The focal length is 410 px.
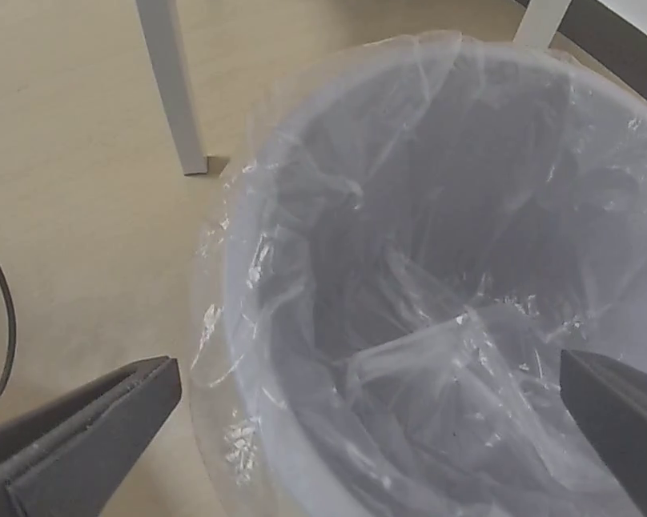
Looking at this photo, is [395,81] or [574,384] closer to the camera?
[574,384]

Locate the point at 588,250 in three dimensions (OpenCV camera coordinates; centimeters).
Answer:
(15.4, 0.1, 21.7)

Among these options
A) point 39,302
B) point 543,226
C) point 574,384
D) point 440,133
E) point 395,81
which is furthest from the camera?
point 39,302

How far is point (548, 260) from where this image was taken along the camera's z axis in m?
0.24

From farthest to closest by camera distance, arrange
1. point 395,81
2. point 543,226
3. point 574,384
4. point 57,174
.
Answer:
1. point 57,174
2. point 543,226
3. point 395,81
4. point 574,384

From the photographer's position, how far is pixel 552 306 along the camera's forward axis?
0.24 m

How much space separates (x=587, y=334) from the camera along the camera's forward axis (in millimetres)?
230

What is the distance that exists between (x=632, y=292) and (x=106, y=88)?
57.8 centimetres

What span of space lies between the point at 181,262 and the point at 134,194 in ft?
0.32

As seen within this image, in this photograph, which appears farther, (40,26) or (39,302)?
(40,26)

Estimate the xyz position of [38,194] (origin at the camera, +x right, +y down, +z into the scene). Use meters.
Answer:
(-0.306, -0.053, 0.396)

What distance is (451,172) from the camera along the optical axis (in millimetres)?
206

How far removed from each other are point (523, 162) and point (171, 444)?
31.7 cm

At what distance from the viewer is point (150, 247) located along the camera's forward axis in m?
0.38

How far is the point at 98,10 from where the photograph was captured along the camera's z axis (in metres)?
0.54

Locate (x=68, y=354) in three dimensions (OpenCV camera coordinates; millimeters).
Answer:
(-216, 89, 332)

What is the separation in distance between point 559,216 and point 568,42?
60.7 centimetres

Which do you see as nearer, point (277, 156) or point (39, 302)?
point (277, 156)

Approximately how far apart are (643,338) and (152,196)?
0.42 meters

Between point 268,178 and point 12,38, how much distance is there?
666mm

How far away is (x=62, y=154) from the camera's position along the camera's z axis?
1.379ft

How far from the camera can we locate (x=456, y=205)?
0.726 feet

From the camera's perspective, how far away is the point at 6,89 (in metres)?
0.46
